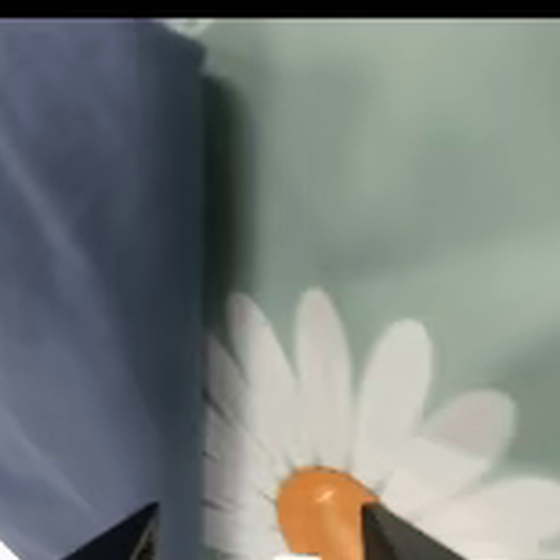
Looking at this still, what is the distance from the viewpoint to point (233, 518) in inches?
8.86

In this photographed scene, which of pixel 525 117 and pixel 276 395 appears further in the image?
pixel 276 395

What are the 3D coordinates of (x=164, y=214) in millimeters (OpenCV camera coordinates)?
(-26, -15, 189)

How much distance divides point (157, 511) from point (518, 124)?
0.108 meters

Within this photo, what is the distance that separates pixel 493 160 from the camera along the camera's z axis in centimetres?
14.4

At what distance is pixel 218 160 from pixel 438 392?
6.9cm

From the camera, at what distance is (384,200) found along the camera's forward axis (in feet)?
0.526

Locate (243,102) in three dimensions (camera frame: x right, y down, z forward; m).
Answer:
(-0.007, -0.036, 0.174)

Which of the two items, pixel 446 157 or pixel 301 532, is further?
pixel 301 532

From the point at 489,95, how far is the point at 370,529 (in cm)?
9.5

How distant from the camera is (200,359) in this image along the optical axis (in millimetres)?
210

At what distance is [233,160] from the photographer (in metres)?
0.181

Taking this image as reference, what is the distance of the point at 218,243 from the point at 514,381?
7.4 cm

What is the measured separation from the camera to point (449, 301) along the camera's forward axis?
6.22 inches

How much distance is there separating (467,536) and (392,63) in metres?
0.097

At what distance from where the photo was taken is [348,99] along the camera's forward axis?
0.158 m

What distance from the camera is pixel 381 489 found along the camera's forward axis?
0.185 metres

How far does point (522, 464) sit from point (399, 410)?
0.091ft

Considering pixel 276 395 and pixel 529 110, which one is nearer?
pixel 529 110

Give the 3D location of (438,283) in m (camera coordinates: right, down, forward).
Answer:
(0.030, 0.001, 0.158)

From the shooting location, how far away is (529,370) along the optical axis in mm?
152
